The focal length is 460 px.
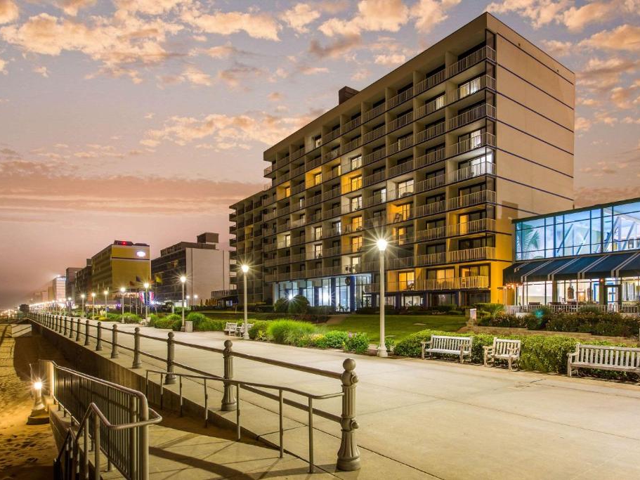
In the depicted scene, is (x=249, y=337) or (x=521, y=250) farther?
(x=521, y=250)

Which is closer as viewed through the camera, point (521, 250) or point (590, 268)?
point (590, 268)

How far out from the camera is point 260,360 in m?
6.77

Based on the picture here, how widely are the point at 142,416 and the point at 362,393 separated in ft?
21.5

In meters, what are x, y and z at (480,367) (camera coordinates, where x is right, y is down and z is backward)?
(4.71, 3.73, -13.59)

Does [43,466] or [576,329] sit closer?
[43,466]

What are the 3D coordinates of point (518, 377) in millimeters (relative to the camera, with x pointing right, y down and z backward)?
(5002, 3481, -11732)

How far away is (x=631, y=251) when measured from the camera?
3531 cm

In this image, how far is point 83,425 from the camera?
513 centimetres

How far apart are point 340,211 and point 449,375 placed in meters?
49.9

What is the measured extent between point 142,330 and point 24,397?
17579 mm

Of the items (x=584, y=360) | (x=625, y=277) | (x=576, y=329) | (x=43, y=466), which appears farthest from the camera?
(x=625, y=277)

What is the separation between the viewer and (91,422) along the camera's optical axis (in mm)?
5219

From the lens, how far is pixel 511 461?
5.56m

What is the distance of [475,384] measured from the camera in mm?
10602

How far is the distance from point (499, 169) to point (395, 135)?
1460cm

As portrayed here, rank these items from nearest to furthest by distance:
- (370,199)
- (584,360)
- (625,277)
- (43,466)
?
1. (43,466)
2. (584,360)
3. (625,277)
4. (370,199)

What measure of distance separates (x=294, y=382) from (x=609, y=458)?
660 centimetres

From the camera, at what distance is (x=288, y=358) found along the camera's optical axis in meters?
15.4

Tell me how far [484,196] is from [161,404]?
37.7 meters

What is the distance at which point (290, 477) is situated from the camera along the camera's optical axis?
506 centimetres

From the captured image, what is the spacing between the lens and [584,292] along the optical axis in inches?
1452

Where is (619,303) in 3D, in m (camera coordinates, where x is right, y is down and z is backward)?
(19.08, 4.07, -29.67)
